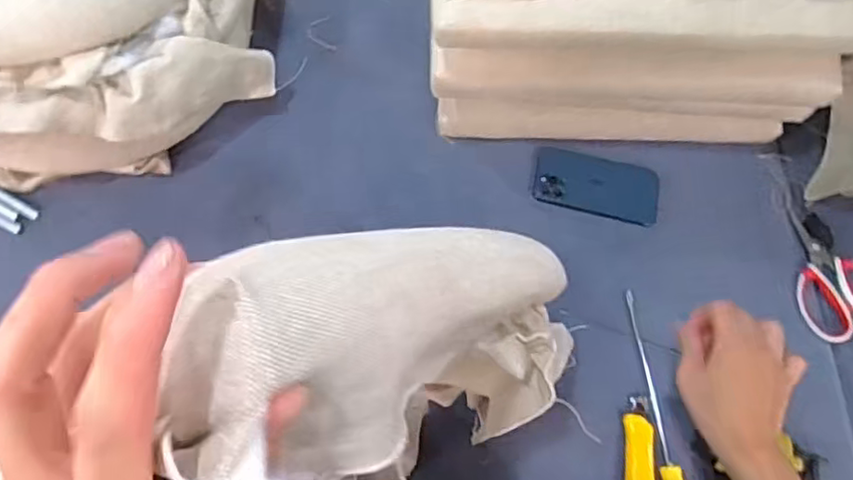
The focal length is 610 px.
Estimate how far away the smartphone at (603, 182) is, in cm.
81.6
